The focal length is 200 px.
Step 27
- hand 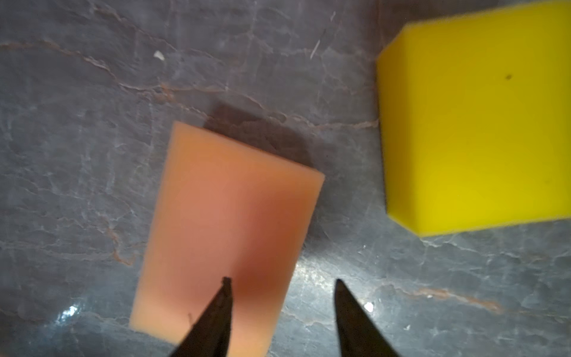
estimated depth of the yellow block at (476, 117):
83 mm
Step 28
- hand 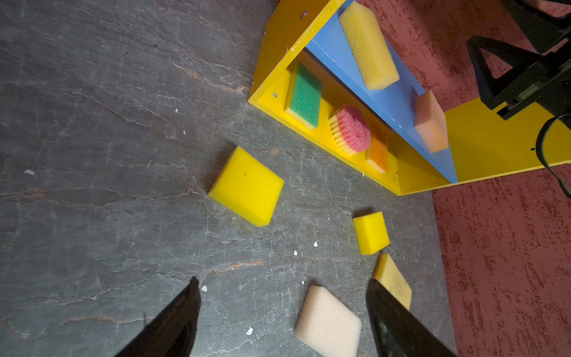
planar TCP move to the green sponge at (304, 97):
45 mm right, then 43 mm up
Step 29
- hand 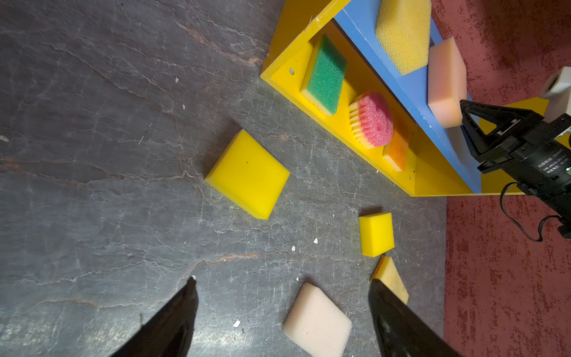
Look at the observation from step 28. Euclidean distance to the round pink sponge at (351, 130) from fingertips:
393 mm
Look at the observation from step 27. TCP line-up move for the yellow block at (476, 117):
81 mm right, then 71 mm up
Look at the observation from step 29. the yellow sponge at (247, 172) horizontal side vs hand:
left
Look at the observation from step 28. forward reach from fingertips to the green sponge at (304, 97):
347 mm
